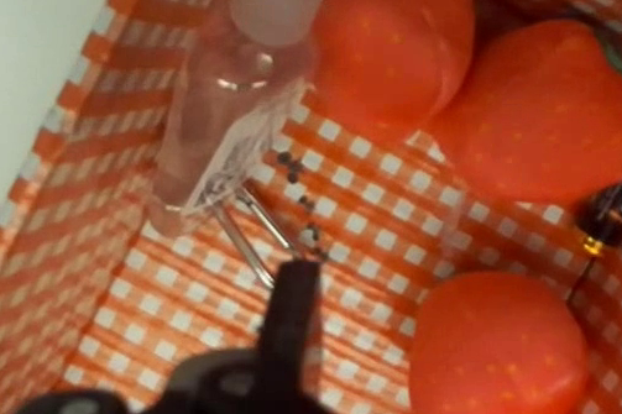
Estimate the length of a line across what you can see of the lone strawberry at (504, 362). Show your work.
Actual span ≈ 4.9 cm
Endpoints: (408, 362), (587, 362)
Span in the image = 587 - 408 = 179 px
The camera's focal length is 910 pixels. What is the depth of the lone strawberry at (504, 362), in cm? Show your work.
Depth = focal length · actual span / span in the image = 910 · 4.9 / 179 = 24.9 cm
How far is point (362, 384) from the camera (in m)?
0.29
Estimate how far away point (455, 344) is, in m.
0.25
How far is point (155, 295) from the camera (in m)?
0.28
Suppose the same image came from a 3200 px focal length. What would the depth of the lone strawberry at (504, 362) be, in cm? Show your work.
Depth = focal length · actual span / span in the image = 3200 · 4.9 / 179 = 87.6 cm
